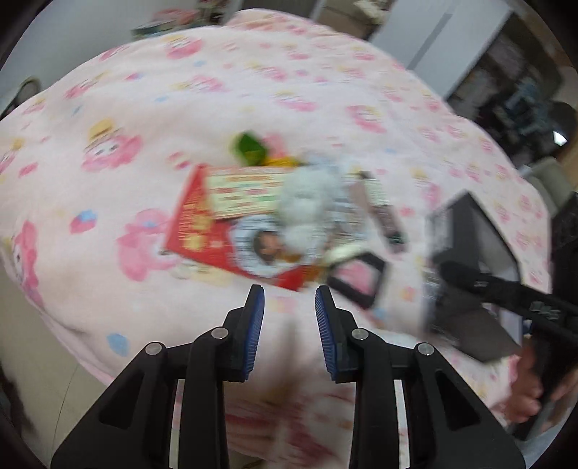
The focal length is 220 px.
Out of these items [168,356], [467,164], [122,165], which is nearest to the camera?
[168,356]

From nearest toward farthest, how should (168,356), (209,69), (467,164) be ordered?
(168,356), (209,69), (467,164)

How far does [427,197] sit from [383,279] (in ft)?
0.799

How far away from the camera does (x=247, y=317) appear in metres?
0.091

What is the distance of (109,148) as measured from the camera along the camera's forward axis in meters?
0.190

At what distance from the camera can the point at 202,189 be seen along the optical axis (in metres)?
0.185

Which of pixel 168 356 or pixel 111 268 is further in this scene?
pixel 111 268

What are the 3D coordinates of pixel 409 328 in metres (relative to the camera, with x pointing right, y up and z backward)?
(0.156, -0.119, -0.237)

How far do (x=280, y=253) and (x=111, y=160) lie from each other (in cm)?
22.4

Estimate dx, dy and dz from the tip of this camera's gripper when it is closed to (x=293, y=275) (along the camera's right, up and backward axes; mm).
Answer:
(6, -4, -86)

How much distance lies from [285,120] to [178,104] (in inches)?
6.30

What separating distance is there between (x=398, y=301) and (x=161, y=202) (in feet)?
0.975

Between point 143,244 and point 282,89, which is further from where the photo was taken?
point 282,89

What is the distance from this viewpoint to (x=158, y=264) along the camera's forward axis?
15.0 cm

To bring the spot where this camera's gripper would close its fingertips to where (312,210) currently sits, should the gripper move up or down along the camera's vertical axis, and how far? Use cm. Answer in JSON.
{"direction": "up", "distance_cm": 5.7}

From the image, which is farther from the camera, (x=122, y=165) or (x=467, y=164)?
(x=467, y=164)

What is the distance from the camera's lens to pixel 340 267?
0.804 ft

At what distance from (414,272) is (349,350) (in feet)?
0.872

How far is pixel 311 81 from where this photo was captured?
43.3cm

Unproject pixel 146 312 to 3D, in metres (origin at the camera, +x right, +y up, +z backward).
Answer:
(-0.097, -0.053, -0.125)

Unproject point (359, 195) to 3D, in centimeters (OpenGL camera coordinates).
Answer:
(10.6, 5.9, -31.1)

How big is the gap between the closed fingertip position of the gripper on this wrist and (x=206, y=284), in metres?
0.070

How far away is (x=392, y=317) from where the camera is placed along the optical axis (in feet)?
0.776

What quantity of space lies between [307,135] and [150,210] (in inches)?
9.88

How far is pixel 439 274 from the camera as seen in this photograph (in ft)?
0.929

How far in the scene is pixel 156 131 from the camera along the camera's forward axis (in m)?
0.221

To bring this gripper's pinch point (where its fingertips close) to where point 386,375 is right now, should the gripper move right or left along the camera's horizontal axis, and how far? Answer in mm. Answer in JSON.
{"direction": "right", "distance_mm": 32}
